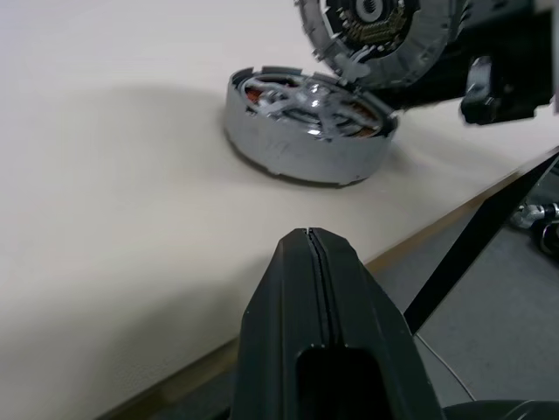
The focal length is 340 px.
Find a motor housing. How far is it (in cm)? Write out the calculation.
Location: (297, 152)
Opposite edges: (225, 109), (390, 143)
Apparent span = √((390 − 225)² + (143 − 109)²) = 168 px
Actual span ≈ 7.8 cm
Distance = focal length × actual span ÷ apparent span = 340 × 7.8 ÷ 168 = 15.8 cm
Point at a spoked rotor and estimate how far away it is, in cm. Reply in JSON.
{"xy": [314, 97], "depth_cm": 16.7}
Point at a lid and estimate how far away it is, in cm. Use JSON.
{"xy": [376, 34], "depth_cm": 14.5}
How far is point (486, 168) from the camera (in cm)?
21.3
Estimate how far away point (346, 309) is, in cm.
6.2
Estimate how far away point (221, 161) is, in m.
0.16
